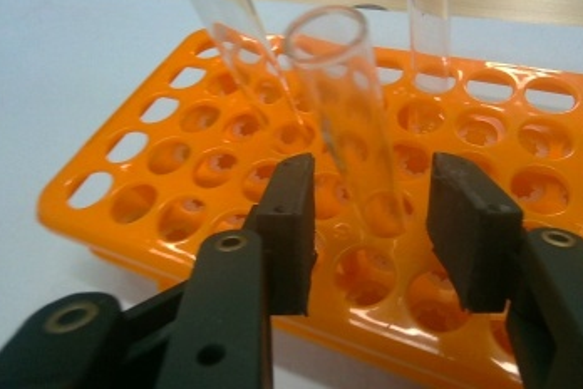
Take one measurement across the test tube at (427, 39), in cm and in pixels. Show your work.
True size ≈ 1.5 cm
Edges: (411, 40), (449, 38)
Size in pixels = sqrt((449 - 411)^2 + (40 - 38)^2) = 38 px
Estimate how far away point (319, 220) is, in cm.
12.1
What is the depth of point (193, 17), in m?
0.299
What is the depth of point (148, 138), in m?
0.153
